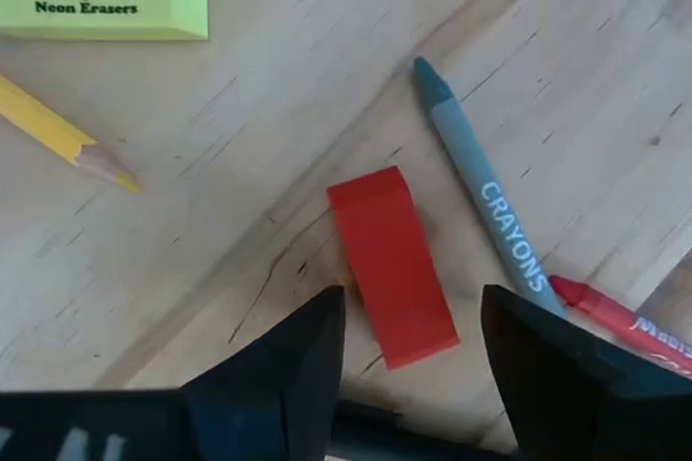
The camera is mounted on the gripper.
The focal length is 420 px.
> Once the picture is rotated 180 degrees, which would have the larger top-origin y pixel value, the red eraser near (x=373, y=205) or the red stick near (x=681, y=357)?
the red eraser
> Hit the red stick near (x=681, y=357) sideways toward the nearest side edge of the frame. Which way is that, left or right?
right
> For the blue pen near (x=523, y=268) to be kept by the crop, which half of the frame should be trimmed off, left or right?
left
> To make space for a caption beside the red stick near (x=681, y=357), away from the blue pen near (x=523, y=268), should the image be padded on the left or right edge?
right
